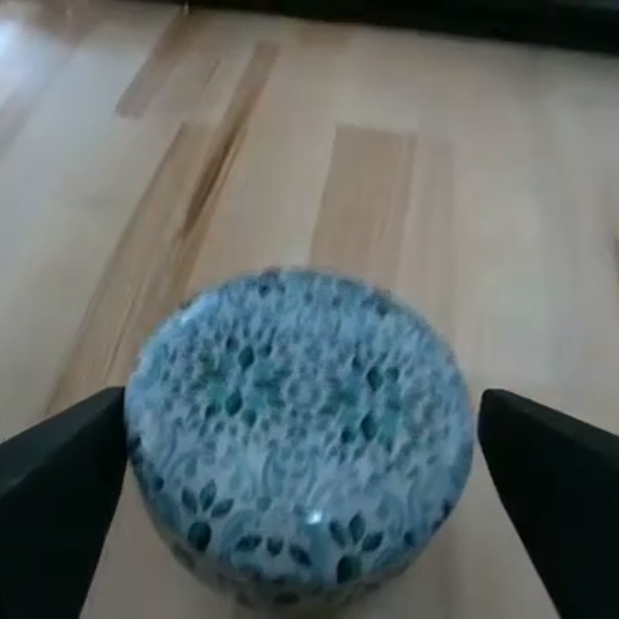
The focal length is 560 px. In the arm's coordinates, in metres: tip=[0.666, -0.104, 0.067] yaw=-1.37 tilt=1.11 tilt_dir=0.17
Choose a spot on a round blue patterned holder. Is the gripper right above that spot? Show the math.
Round blue patterned holder: at (294, 437)
Spot straight below the gripper: (308, 411)
Offset right in the image ~ -0.004 m
Offset up in the image ~ -0.014 m
Image right, in the arm's axes = (cos(yaw), sin(yaw)) = (cos(-1.37), sin(-1.37)) = (0.199, -0.980)
Image up, in the arm's axes = (-sin(yaw), cos(yaw)) = (0.980, 0.199)
Move = offset right * image right + offset up * image up = -0.004 * (0.199, -0.980) + (-0.014) * (0.980, 0.199) = (-0.015, 0.001) m
Goal = tip + move = (0.666, -0.104) + (-0.015, 0.001) = (0.651, -0.103) m
Length of the move = sqrt((-0.015)**2 + 0.001**2) = 0.015 m
Lined up (within 0.02 m)? 0.015 < 0.02, so yes
